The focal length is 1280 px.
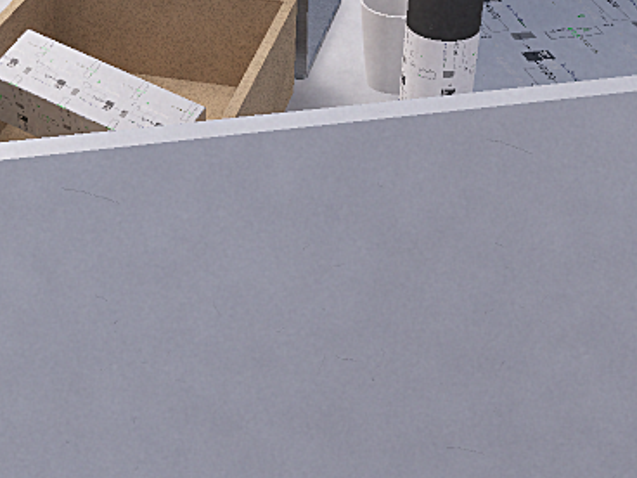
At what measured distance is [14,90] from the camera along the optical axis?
1.266 m

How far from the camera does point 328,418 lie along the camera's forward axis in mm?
943

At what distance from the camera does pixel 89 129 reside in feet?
4.112

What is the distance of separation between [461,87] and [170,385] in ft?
1.857

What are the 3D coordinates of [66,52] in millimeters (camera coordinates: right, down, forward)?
(-256, -189, 1289)

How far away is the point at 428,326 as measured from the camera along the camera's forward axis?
91.8 cm

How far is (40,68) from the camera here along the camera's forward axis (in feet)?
4.181

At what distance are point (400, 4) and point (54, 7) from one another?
1.334 ft

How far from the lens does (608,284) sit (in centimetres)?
94.4

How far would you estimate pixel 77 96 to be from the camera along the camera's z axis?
1.257 m

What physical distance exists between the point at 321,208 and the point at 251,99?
45.6 centimetres

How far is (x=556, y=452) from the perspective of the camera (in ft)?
3.400

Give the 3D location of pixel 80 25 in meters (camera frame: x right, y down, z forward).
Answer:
(-0.279, -0.251, 1.486)

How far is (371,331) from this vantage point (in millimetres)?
906

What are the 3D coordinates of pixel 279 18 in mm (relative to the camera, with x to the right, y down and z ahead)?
(-42, -239, 1380)
